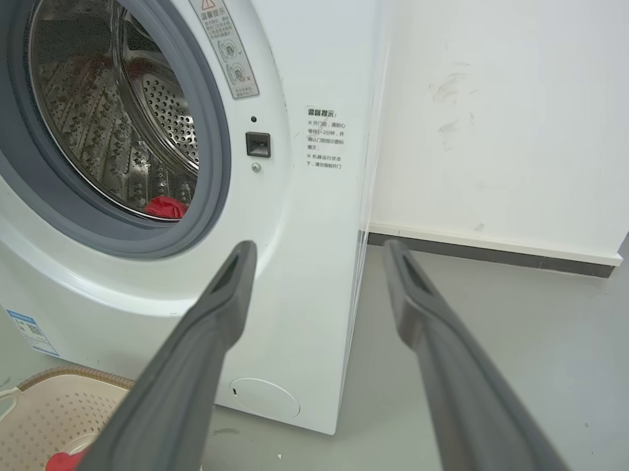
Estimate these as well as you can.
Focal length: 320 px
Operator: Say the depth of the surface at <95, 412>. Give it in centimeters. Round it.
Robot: around 49 centimeters
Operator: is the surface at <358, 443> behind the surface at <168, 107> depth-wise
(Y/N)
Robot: N
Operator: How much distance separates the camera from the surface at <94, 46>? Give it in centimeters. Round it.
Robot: around 58 centimeters
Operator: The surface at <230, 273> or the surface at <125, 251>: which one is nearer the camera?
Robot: the surface at <230, 273>
